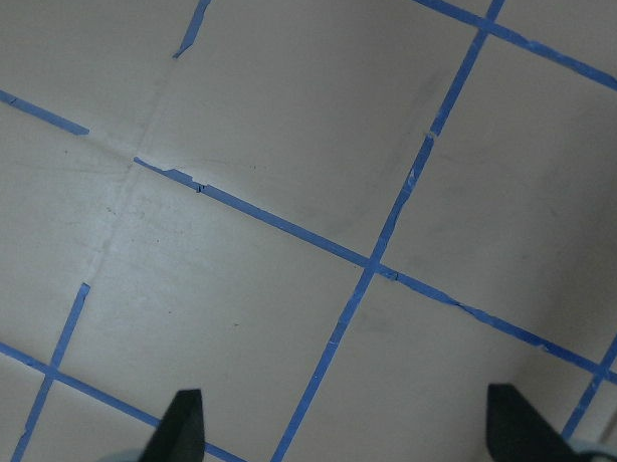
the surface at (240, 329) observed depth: 460 mm.
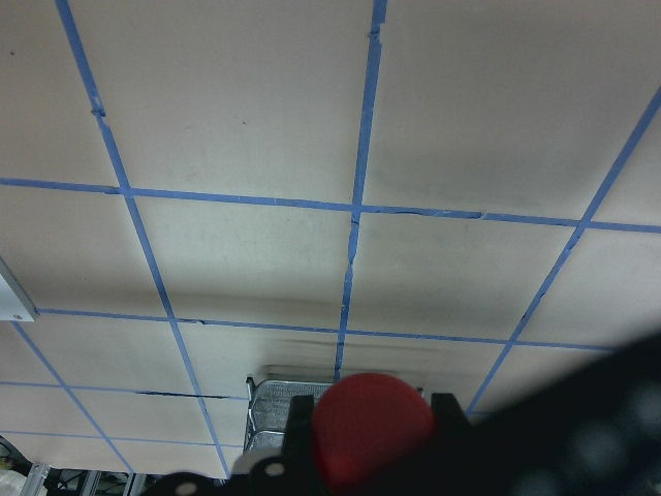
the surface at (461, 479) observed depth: 114 mm.
